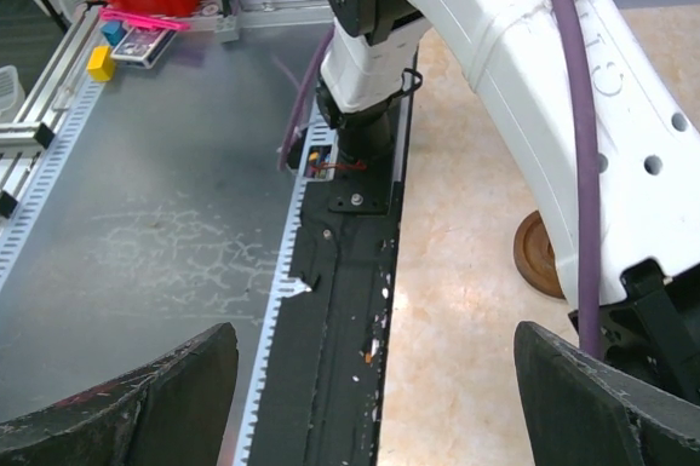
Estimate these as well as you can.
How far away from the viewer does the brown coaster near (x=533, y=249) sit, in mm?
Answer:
539
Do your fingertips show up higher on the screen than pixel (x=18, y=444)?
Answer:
yes
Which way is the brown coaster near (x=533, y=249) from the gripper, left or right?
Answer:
right
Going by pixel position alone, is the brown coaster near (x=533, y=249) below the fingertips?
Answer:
no
